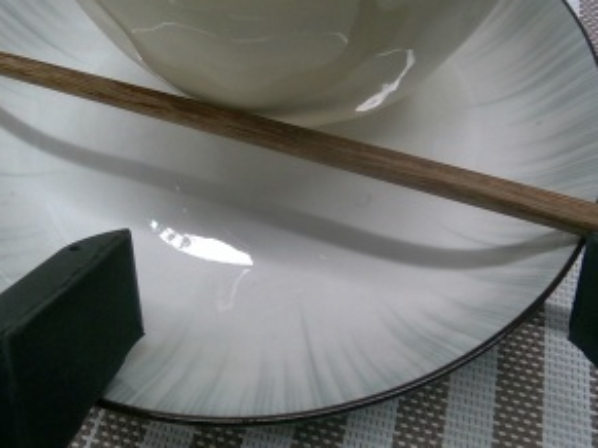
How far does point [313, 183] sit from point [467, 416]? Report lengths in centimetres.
Looks like 7.1 centimeters.
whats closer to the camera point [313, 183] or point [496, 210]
Closer: point [496, 210]
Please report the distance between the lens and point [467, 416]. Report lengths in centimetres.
I'd estimate 10.4 centimeters.
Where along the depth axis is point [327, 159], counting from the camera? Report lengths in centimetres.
About 9.8 centimeters from the camera.
